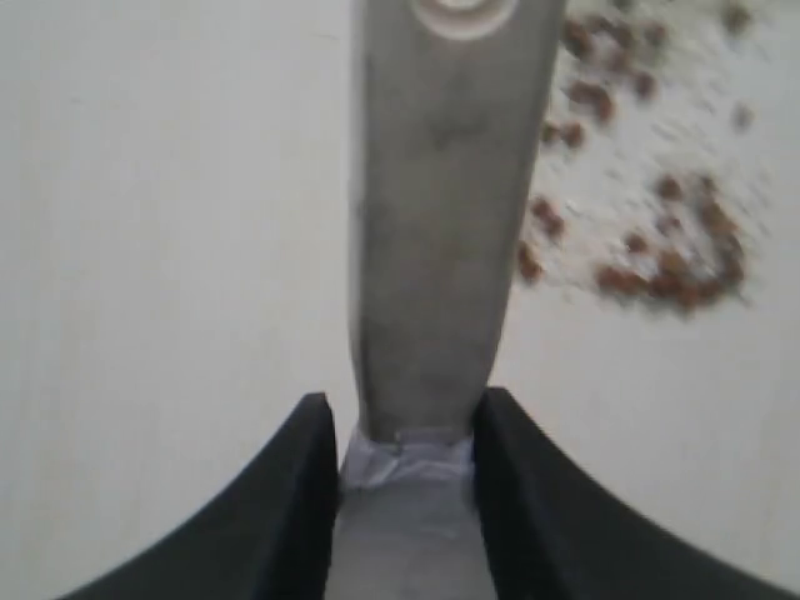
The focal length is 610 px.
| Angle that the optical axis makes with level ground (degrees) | 65 |
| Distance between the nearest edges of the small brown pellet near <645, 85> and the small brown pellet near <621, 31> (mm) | 9 |
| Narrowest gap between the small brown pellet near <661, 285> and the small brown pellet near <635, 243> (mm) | 9 |
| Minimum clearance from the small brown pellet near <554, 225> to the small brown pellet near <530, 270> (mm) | 8 |
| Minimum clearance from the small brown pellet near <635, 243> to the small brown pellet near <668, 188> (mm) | 16 |
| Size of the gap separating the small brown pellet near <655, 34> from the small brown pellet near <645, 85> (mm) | 9 |
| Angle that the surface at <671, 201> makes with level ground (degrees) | 0 |
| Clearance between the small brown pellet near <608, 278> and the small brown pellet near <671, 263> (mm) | 13 |
